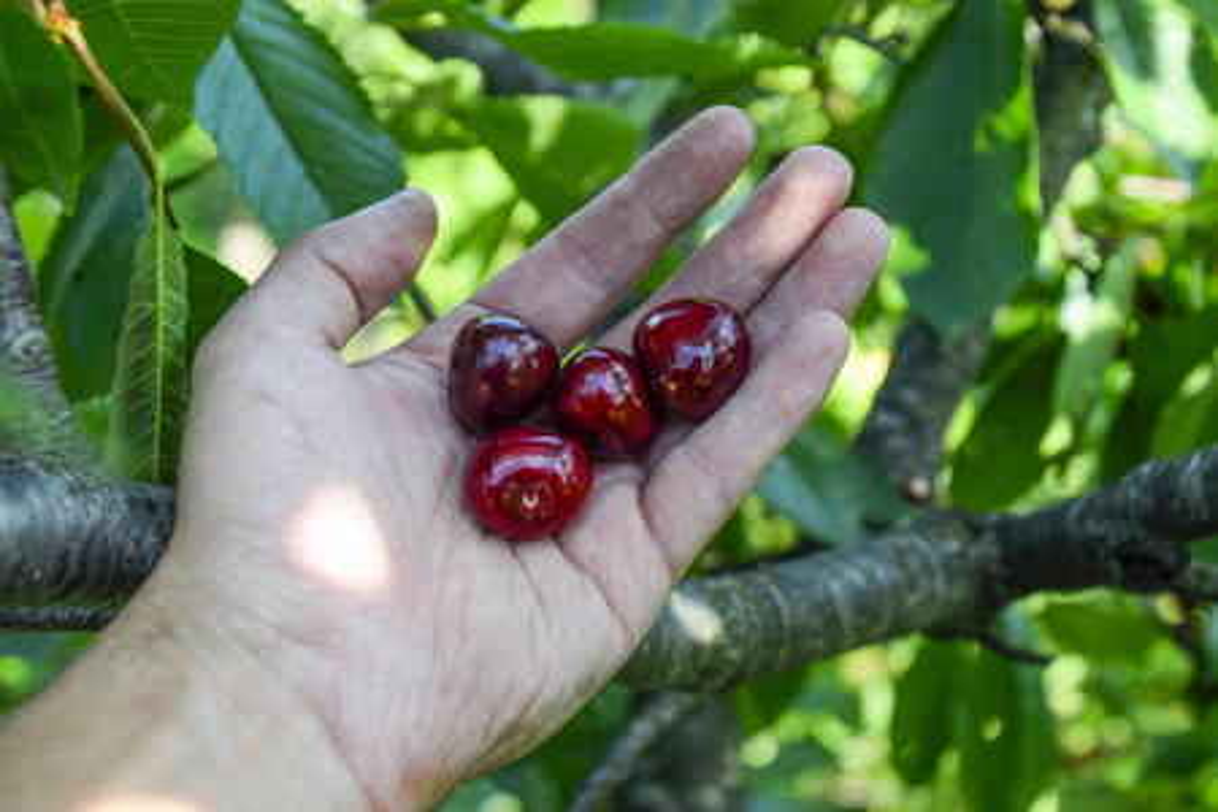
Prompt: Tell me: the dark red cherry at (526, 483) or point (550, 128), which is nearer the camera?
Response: the dark red cherry at (526, 483)

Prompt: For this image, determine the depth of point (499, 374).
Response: 42.6 centimeters

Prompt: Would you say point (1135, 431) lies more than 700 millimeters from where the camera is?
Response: no

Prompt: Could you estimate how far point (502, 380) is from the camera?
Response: 42.6 centimeters

